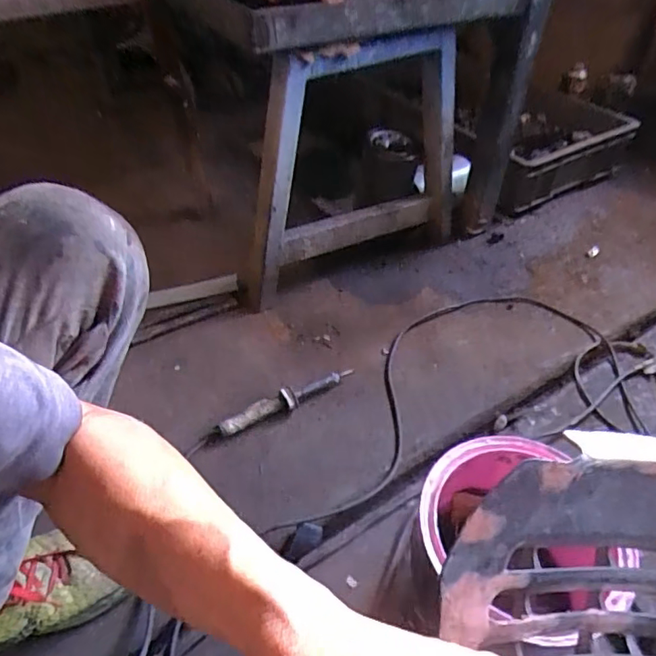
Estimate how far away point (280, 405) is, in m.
0.71
